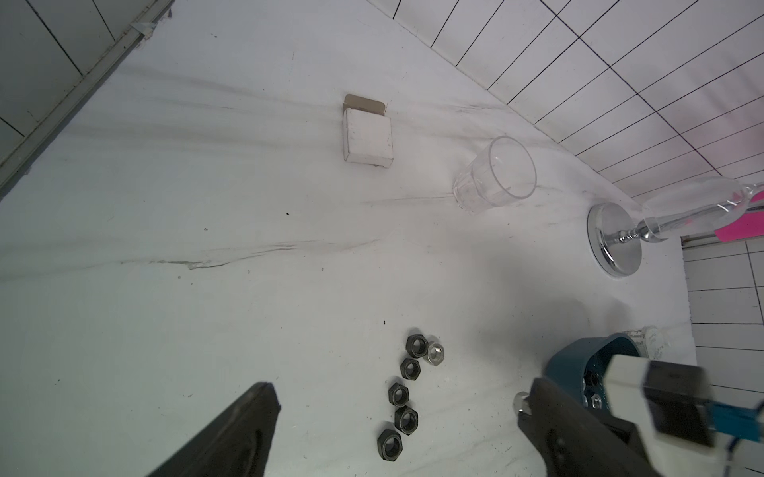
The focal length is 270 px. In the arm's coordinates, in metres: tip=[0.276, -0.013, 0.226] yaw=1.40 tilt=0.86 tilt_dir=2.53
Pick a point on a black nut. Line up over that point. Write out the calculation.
Black nut: pixel (388, 441)
Going straight down, the gripper lands at: (301, 346)
Gap right in the picture ≈ 0.099 m
Gap up in the picture ≈ -0.095 m
Picture right, in the arm's axes = (cos(yaw), sin(yaw)) = (cos(1.40), sin(1.40)) = (0.170, 0.985)
Picture up, in the arm's axes = (-sin(yaw), cos(yaw)) = (-0.985, 0.170)
Move = gap right × picture right + gap up × picture up = 0.099 × (0.170, 0.985) + (-0.095) × (-0.985, 0.170) = (0.110, 0.081) m
New position = tip + move = (0.276, -0.013) + (0.110, 0.081) = (0.386, 0.068) m
Distance to move = √(0.110² + 0.081²) = 0.137 m
Lined up before moving (within 0.02 m)? 0.137 ≥ 0.02, so no
